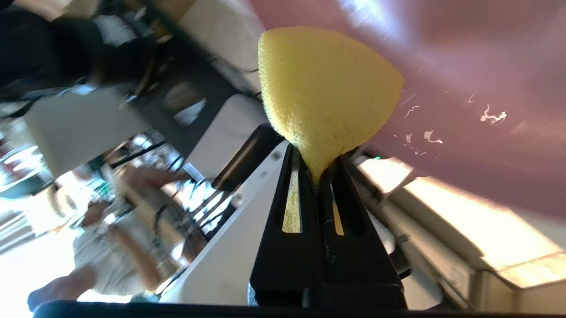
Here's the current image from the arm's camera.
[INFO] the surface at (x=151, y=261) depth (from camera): 168cm
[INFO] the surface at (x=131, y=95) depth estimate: 39cm
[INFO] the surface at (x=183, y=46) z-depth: 36cm
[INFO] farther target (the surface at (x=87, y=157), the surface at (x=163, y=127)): The surface at (x=87, y=157)
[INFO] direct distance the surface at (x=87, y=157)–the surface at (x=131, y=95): 125cm
